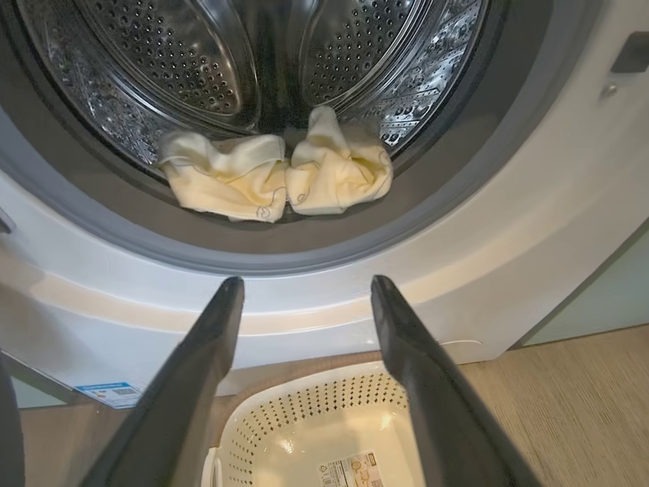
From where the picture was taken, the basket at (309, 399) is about 17.8 inches away.
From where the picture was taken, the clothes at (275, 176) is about 12.3 inches away.
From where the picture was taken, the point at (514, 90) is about 7.4 inches away.
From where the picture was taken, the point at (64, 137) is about 7.8 inches away.
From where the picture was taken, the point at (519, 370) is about 21.6 inches away.
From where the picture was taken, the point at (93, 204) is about 8.0 inches away.
